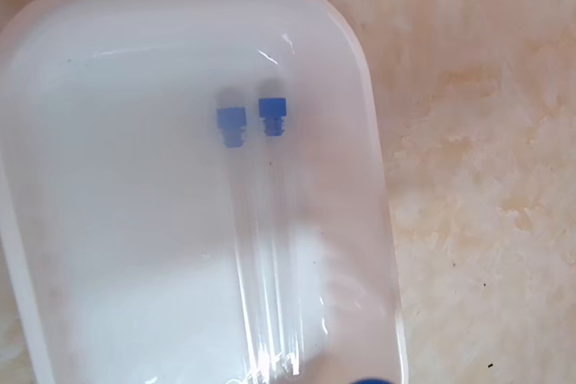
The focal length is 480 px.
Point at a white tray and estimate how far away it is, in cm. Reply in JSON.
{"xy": [1, 164], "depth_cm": 16.1}
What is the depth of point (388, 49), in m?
0.335
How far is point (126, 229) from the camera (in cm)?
24.2
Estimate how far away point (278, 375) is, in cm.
29.3
